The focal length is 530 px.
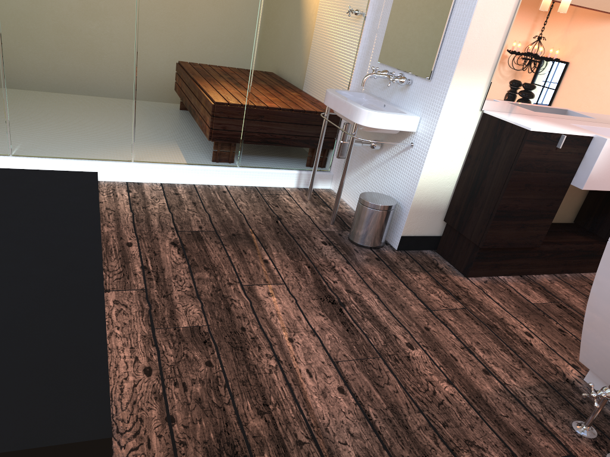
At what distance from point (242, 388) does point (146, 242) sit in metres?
1.15

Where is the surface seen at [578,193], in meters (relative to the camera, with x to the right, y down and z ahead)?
(1.74, -0.36, 3.36)

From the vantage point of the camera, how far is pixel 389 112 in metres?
2.82

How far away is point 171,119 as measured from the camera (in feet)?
10.8

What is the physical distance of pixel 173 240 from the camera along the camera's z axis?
108 inches

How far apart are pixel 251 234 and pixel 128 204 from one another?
750 mm

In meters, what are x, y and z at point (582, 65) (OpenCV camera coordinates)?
(1.49, -0.99, 2.83)

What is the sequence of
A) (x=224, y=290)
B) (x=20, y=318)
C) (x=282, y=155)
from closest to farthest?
(x=20, y=318)
(x=224, y=290)
(x=282, y=155)

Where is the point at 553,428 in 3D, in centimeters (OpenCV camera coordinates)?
(90, 65, 191)

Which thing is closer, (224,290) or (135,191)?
(224,290)

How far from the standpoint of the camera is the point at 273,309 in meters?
2.30

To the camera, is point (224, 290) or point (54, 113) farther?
point (54, 113)

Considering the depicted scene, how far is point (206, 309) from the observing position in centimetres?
222

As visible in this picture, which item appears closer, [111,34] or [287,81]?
[111,34]

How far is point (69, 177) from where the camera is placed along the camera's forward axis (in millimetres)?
1202

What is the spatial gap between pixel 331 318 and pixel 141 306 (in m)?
0.80

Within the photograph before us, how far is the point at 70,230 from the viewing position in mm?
970

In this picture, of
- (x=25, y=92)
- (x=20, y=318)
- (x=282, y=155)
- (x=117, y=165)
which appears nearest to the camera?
(x=20, y=318)

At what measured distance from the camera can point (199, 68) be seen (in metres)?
3.20

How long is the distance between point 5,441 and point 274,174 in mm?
3237

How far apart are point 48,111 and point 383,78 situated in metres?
1.94

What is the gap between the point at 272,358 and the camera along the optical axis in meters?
2.00

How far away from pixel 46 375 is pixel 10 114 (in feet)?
9.38
